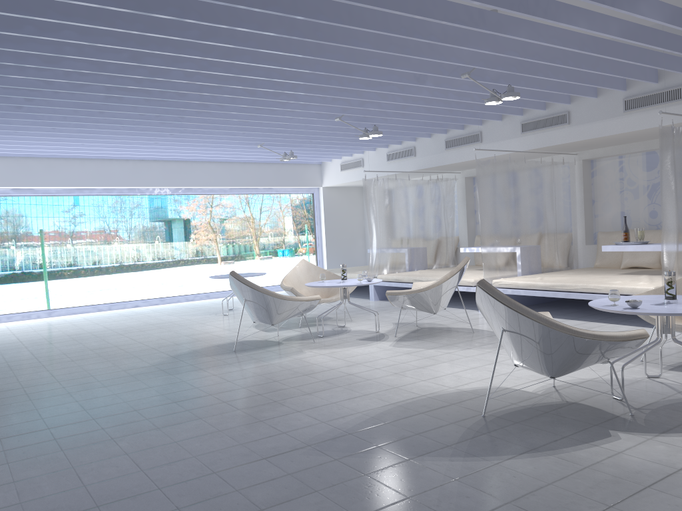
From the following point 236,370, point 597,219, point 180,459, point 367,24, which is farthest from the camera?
point 597,219

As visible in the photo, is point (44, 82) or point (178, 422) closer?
point (178, 422)

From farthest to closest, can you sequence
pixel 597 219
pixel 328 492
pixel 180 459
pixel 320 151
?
pixel 320 151 > pixel 597 219 > pixel 180 459 > pixel 328 492

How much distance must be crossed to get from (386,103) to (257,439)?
15.6 feet

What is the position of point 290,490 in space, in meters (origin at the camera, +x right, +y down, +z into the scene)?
(-0.21, 0.97, 2.44)

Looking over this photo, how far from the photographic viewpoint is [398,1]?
150 inches

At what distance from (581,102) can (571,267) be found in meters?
2.35

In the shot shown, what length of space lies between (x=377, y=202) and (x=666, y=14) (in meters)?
5.16

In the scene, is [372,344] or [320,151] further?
[320,151]

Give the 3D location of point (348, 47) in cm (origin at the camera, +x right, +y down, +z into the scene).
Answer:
(6, -171, 486)

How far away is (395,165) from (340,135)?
160 centimetres

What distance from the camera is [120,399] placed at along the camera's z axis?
13.2 feet

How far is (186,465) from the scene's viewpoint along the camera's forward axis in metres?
2.78

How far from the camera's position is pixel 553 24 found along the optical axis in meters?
6.09

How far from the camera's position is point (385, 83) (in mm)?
5966

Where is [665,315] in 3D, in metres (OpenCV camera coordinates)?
(1.73, 0.32, 3.15)

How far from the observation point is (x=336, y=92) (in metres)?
6.05

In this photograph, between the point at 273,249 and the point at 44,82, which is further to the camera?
the point at 273,249

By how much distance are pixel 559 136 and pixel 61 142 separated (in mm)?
6407

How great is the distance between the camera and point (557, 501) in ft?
7.28

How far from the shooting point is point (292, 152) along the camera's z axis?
29.6ft

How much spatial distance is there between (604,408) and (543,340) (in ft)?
2.03

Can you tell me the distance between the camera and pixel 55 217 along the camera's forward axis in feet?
35.1
